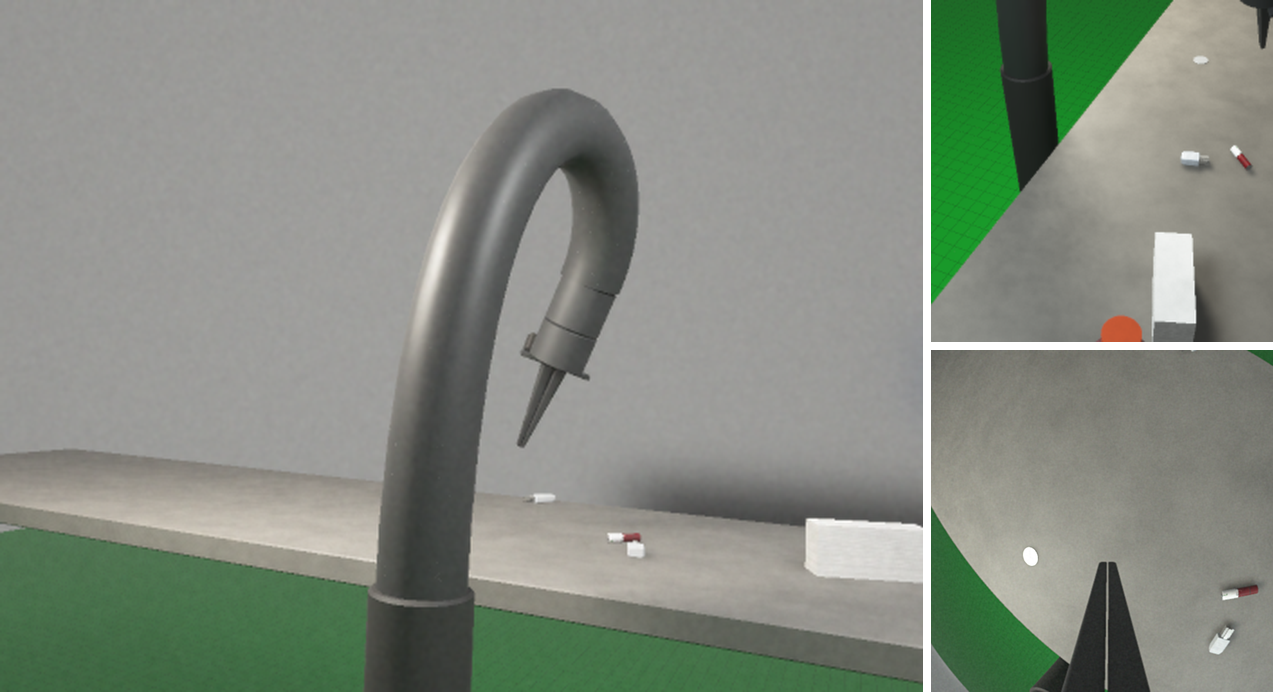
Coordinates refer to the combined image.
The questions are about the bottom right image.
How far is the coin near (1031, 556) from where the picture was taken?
About 0.278 m.
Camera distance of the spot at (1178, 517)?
0.210 m.
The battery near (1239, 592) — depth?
I'd say 0.181 m.
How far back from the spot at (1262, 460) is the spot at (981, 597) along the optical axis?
My estimate is 1.481 m.
